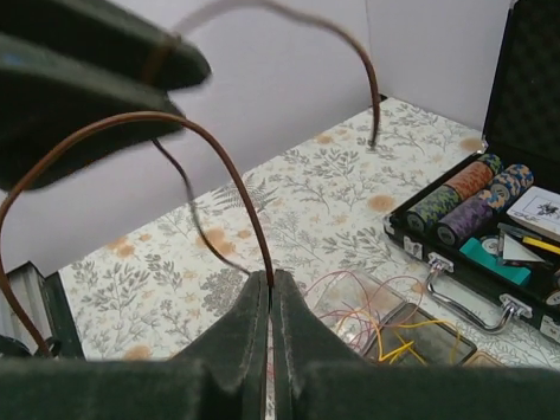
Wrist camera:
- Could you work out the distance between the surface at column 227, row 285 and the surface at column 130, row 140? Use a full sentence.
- The real-world distance between the surface at column 227, row 285 and the surface at column 130, row 140 is approximately 498 millimeters.
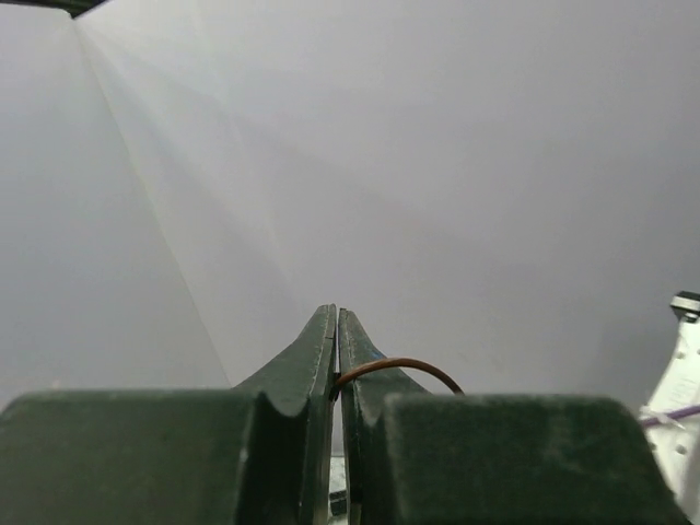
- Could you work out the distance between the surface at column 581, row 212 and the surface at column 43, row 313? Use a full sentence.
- The real-world distance between the surface at column 581, row 212 and the surface at column 43, row 313 is approximately 823 millimeters.
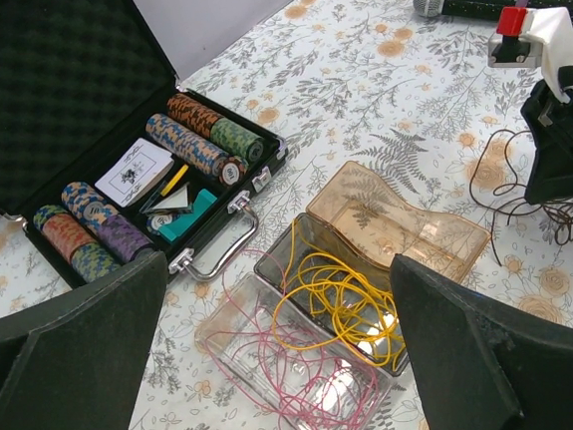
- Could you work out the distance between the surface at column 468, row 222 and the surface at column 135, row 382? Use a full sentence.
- The real-world distance between the surface at column 468, row 222 and the surface at column 135, row 382 is approximately 331 millimeters.
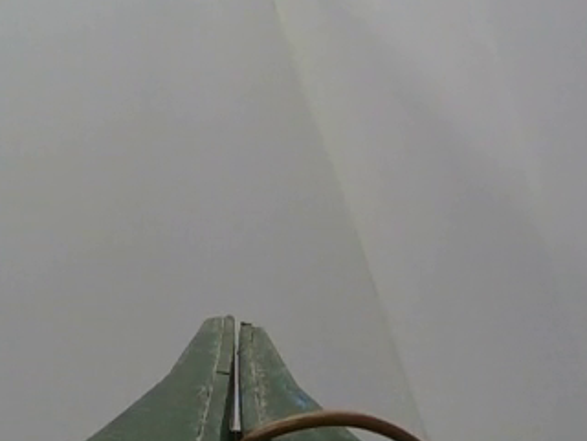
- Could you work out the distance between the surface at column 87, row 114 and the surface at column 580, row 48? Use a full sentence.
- The real-world distance between the surface at column 87, row 114 and the surface at column 580, row 48 is approximately 453 millimeters.
